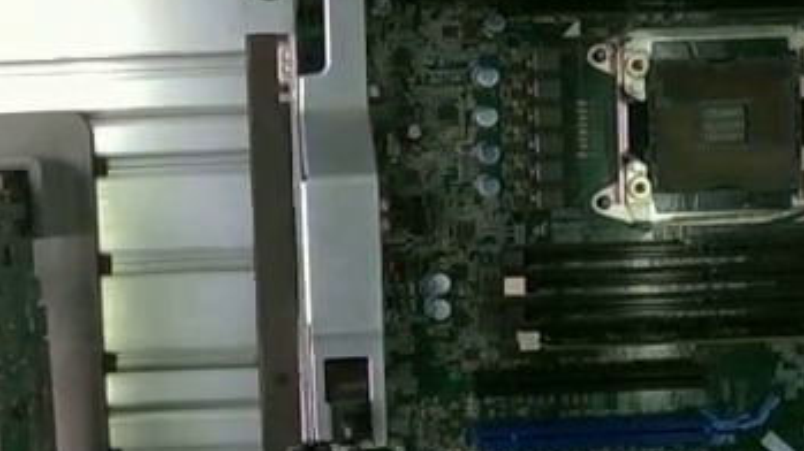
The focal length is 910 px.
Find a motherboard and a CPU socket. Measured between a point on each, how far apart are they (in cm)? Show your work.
Motherboard: at (699, 148), depth ≈ 34.7 cm
CPU socket: at (719, 109), depth ≈ 34.6 cm
Offset across the image ≈ 1.7 cm
Depth offset = 34.7 − 34.6 = 0.1 cm
Distance = √(offset across the image² + depth offset²) = √(1.7² + 0.1²) = 1.7 cm
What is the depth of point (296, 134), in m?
0.211
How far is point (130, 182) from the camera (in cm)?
36.8
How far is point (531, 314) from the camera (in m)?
0.345
